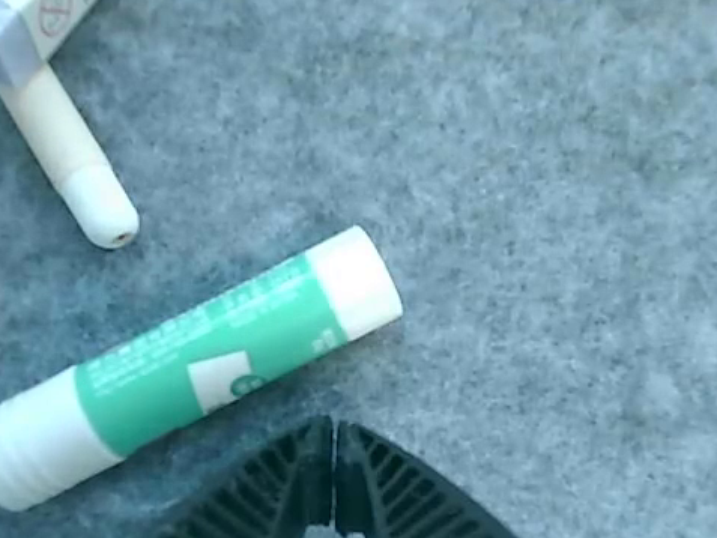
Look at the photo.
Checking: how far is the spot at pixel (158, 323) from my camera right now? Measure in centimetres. 14.2 cm.
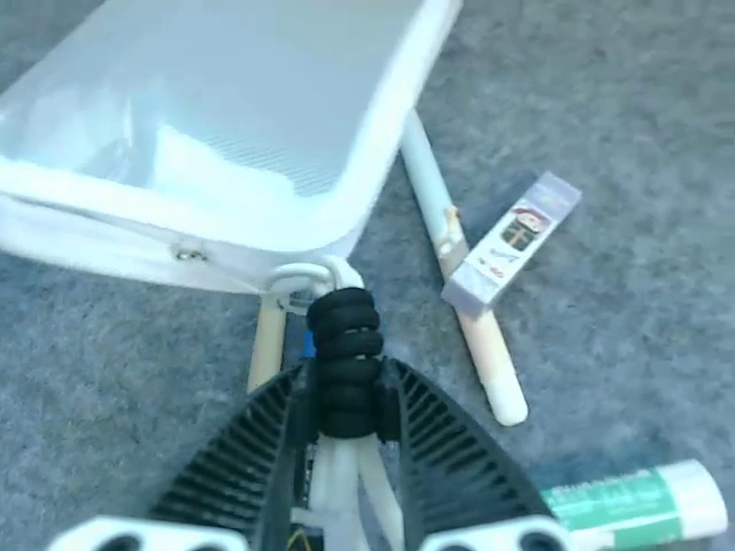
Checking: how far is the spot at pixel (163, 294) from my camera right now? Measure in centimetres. 21.8 cm.
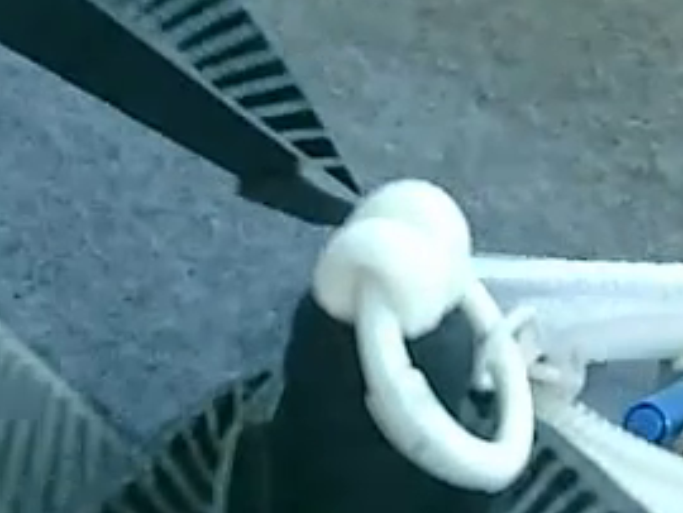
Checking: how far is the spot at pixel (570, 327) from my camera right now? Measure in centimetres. 13.1 cm.
